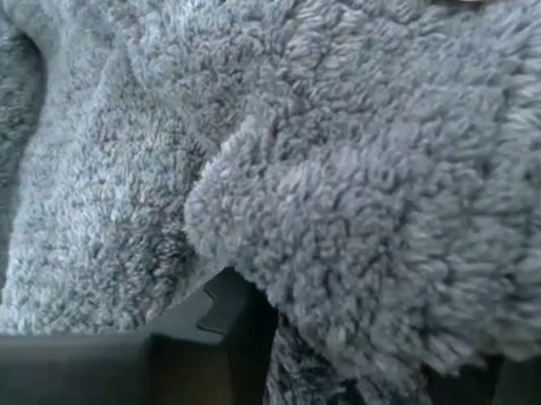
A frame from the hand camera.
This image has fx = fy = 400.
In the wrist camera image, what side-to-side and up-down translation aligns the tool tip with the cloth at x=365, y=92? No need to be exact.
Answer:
right by 0 centimetres and up by 5 centimetres
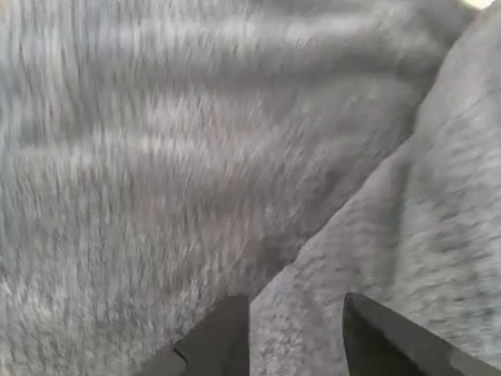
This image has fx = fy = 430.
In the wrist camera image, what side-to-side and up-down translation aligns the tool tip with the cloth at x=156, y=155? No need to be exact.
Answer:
left by 8 centimetres and up by 1 centimetre
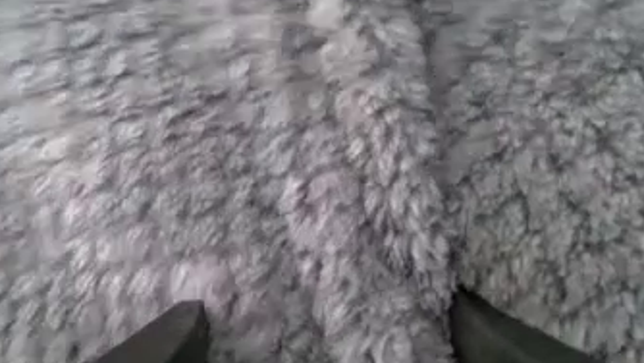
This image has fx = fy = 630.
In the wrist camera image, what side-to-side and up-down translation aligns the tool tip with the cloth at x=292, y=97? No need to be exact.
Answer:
left by 1 centimetre and up by 4 centimetres
